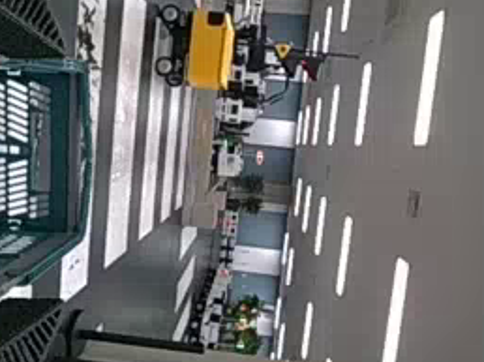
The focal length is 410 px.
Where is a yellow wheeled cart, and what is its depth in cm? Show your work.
Location: (211, 47)
Opposite edges: (193, 87), (197, 10)
Size in pixels = sqrt((197 - 193)^2 + (87 - 10)^2) = 77 px
True size: about 75.1 cm
Distance from the camera = focal length * true size / size in pixels = 410 * 75.1 / 77 = 399.9 cm
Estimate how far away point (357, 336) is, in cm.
527.3
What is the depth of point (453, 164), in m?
3.279
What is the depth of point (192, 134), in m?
6.677
